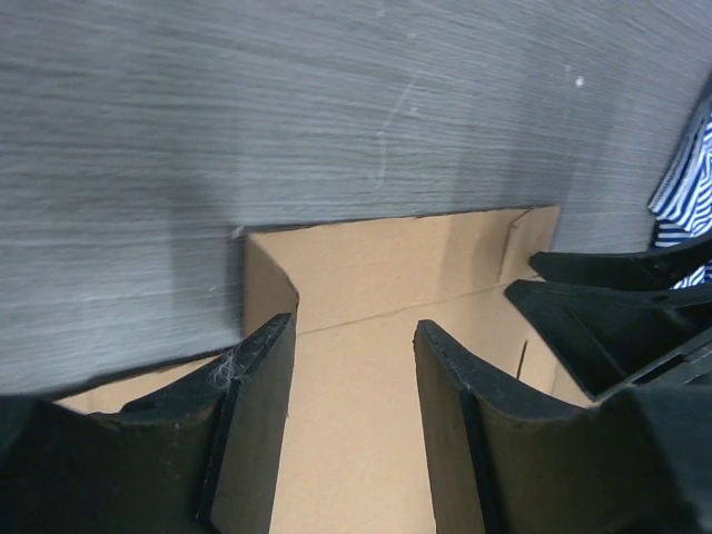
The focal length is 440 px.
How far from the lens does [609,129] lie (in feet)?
1.113

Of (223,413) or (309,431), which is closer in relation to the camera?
(223,413)

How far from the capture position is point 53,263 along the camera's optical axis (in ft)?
0.513

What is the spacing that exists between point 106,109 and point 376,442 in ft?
0.837

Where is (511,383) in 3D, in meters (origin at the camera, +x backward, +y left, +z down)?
(-0.087, -0.031, 0.023)

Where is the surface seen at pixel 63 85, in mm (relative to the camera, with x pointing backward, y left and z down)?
(-141, 96, -60)

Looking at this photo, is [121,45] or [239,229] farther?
[239,229]

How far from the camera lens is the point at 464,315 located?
31.2 centimetres

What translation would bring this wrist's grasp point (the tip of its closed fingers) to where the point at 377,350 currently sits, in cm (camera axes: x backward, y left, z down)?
(-12.3, -1.5, 3.4)

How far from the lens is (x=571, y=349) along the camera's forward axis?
0.255 meters

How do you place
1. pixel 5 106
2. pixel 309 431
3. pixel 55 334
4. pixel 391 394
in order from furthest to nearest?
pixel 391 394 > pixel 309 431 > pixel 55 334 > pixel 5 106

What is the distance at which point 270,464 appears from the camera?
0.112 m

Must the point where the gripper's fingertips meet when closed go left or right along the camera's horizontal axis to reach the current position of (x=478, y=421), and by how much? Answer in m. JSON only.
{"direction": "right", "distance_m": 0.022}

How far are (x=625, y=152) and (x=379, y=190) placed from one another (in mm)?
262

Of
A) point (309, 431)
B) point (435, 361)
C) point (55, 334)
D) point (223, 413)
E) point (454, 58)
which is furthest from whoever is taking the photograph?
point (309, 431)

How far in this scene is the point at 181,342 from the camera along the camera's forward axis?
0.195 metres

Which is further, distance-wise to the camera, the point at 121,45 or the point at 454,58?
the point at 454,58

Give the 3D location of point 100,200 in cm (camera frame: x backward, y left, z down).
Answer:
(-15.8, 9.4, -2.5)

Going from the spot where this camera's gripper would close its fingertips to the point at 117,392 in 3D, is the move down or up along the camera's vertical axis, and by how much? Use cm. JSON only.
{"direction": "down", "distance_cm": 3.6}

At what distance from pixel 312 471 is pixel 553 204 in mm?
257

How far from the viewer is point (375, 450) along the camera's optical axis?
1.006ft

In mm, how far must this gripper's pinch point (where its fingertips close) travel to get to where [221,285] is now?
76

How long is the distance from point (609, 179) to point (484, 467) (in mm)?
372

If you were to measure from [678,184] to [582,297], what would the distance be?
0.276 metres

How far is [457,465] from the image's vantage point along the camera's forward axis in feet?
0.276

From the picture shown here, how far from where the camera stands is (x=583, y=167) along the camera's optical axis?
33.6cm

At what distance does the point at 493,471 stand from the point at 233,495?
1.82 inches
